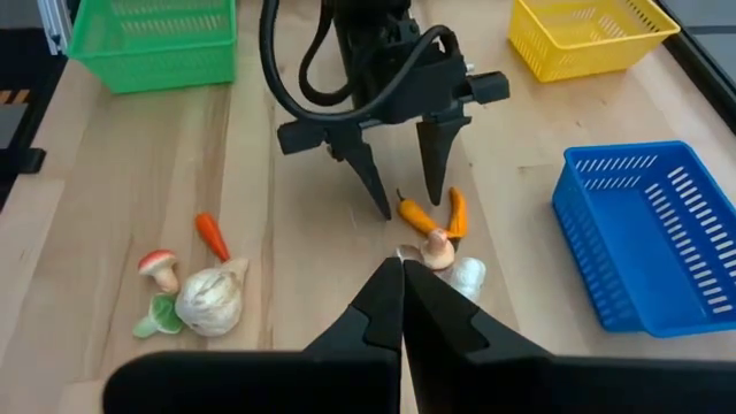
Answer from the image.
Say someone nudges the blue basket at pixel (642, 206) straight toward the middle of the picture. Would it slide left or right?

left

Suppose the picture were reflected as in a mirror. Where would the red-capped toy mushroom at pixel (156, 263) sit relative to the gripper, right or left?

right

